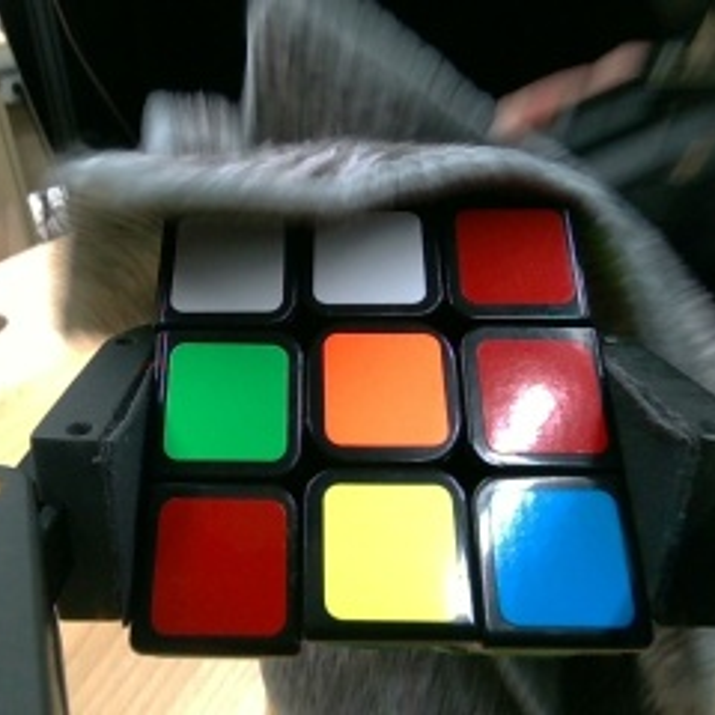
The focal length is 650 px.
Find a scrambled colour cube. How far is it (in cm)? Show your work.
Location: (388, 427)
Edge pixels: (151, 429), (609, 424)
Apparent size = sqrt((609 - 151)^2 + (429 - 424)^2) = 458 px
Physical size: about 6.2 cm
Depth = focal length * physical size / apparent size = 650 * 6.2 / 458 = 8.8 cm
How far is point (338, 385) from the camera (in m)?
0.089
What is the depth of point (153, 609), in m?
0.080
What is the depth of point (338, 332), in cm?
9.3
